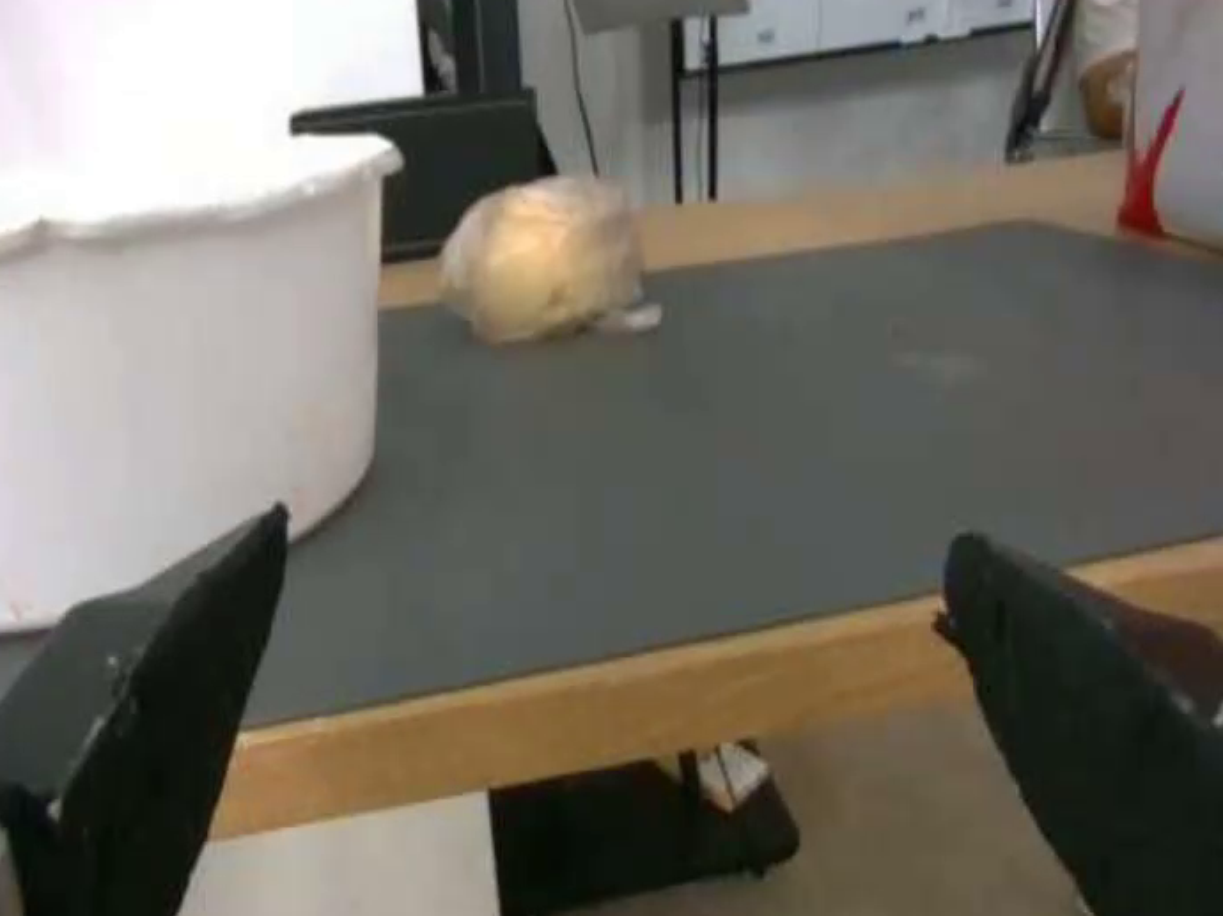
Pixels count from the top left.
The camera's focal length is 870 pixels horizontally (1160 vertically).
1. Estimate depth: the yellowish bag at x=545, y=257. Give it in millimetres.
467
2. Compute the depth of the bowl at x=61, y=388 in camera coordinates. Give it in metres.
0.243
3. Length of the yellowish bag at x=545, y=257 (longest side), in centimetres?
11.8
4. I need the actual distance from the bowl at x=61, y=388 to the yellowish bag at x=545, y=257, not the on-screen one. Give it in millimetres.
276
